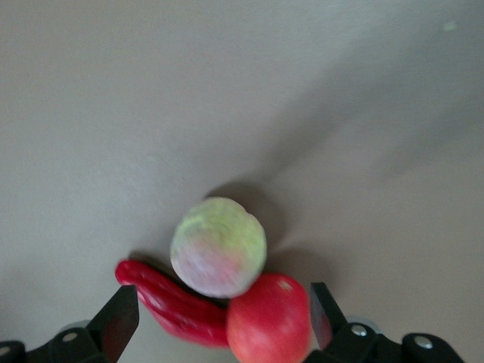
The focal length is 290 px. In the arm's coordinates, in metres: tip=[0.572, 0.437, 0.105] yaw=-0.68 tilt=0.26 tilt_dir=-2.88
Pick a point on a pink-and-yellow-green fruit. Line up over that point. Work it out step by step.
Pink-and-yellow-green fruit: pixel (219, 246)
Spot straight below the gripper: (240, 237)
Error right in the image ≈ -0.014 m
Error up in the image ≈ -0.001 m
Image right, in the arm's axes = (cos(yaw), sin(yaw)) = (cos(-0.68), sin(-0.68)) = (0.778, -0.629)
Image up, in the arm's axes = (-sin(yaw), cos(yaw)) = (0.629, 0.778)
Move = error right · image right + error up · image up = -0.014 · (0.778, -0.629) + (-0.001) · (0.629, 0.778) = (-0.012, 0.008) m
New position = tip + move = (0.572, 0.437) + (-0.012, 0.008) = (0.560, 0.445) m
Distance to move = √((-0.012)² + 0.008²) = 0.014 m
Lined up before the move (within 0.02 m)? 0.014 < 0.02, so yes
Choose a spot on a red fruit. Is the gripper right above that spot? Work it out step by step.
Red fruit: pixel (268, 318)
Spot straight below the gripper: (240, 237)
Error right in the image ≈ 0.022 m
Error up in the image ≈ -0.061 m
Image right, in the arm's axes = (cos(yaw), sin(yaw)) = (cos(-0.68), sin(-0.68)) = (0.778, -0.629)
Image up, in the arm's axes = (-sin(yaw), cos(yaw)) = (0.629, 0.778)
Move = error right · image right + error up · image up = 0.022 · (0.778, -0.629) + (-0.061) · (0.629, 0.778) = (-0.021, -0.061) m
New position = tip + move = (0.572, 0.437) + (-0.021, -0.061) = (0.551, 0.376) m
Distance to move = √((-0.021)² + (-0.061)²) = 0.065 m
Lined up (within 0.02 m)? 0.065 ≥ 0.02, so no
